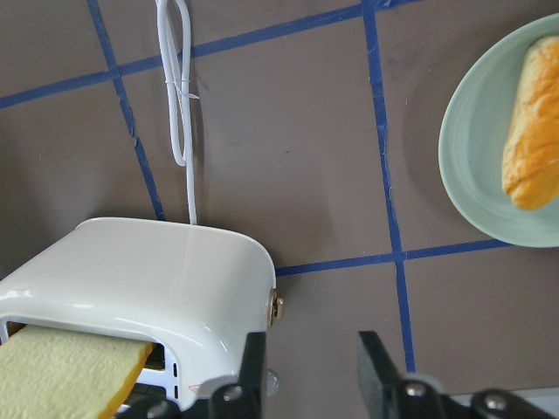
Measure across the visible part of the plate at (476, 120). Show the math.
Actual size ≈ 17.3 cm
Edges: (498, 42), (498, 238)
Size in the image = 238 − 42 = 196 px
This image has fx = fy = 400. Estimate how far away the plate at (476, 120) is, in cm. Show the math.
Depth = focal length × actual size ÷ size in the image = 400 × 17.3 ÷ 196 = 35.3 cm
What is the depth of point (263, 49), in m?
0.368
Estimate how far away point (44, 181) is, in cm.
44.8
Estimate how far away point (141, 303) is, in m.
0.303
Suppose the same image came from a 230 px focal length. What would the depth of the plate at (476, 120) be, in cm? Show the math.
Depth = focal length × actual size ÷ size in the image = 230 × 17.3 ÷ 196 = 20.3 cm
